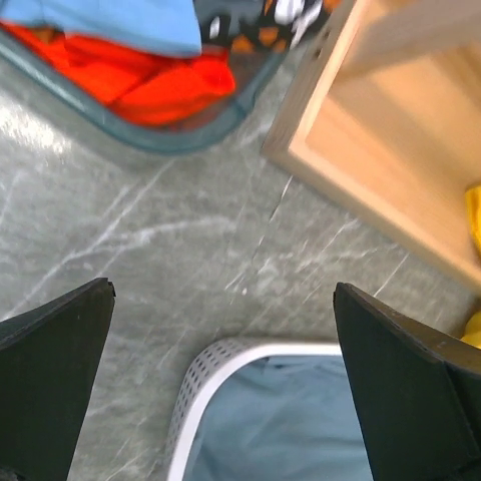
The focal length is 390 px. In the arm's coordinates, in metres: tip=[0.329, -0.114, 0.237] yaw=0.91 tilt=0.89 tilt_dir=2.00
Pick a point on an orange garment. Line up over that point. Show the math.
Orange garment: at (150, 89)
Where the gripper would land: (109, 236)
Error right in the image ≈ 0.018 m
Error up in the image ≈ 0.110 m
Image right, in the arm's axes = (cos(yaw), sin(yaw)) = (cos(0.91), sin(0.91)) = (0.614, 0.790)
Image up, in the arm's axes = (-sin(yaw), cos(yaw)) = (-0.790, 0.614)
Move = error right × image right + error up × image up = 0.018 × (0.614, 0.790) + 0.110 × (-0.790, 0.614) = (-0.076, 0.082) m
New position = tip + move = (0.329, -0.114) + (-0.076, 0.082) = (0.253, -0.032) m
Distance to move = √((-0.076)² + 0.082²) = 0.112 m
Lined up already (within 0.02 m)? 0.112 ≥ 0.02, so no
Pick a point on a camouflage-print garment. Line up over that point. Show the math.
Camouflage-print garment: at (238, 25)
Where the gripper would land: (109, 236)
Error right in the image ≈ 0.066 m
Error up in the image ≈ 0.149 m
Image right, in the arm's axes = (cos(yaw), sin(yaw)) = (cos(0.91), sin(0.91)) = (0.614, 0.790)
Image up, in the arm's axes = (-sin(yaw), cos(yaw)) = (-0.790, 0.614)
Move = error right × image right + error up × image up = 0.066 × (0.614, 0.790) + 0.149 × (-0.790, 0.614) = (-0.077, 0.144) m
New position = tip + move = (0.329, -0.114) + (-0.077, 0.144) = (0.252, 0.030) m
Distance to move = √((-0.077)² + 0.144²) = 0.163 m
Lined up already (within 0.02 m)? 0.163 ≥ 0.02, so no
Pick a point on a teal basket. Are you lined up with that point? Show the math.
Teal basket: at (201, 130)
Where the gripper would land: (109, 236)
Error right in the image ≈ 0.050 m
Error up in the image ≈ 0.082 m
Image right, in the arm's axes = (cos(yaw), sin(yaw)) = (cos(0.91), sin(0.91)) = (0.614, 0.790)
Image up, in the arm's axes = (-sin(yaw), cos(yaw)) = (-0.790, 0.614)
Move = error right × image right + error up × image up = 0.050 × (0.614, 0.790) + 0.082 × (-0.790, 0.614) = (-0.034, 0.090) m
New position = tip + move = (0.329, -0.114) + (-0.034, 0.090) = (0.295, -0.024) m
Distance to move = √((-0.034)² + 0.090²) = 0.096 m
Lined up (within 0.02 m)? 0.096 ≥ 0.02, so no
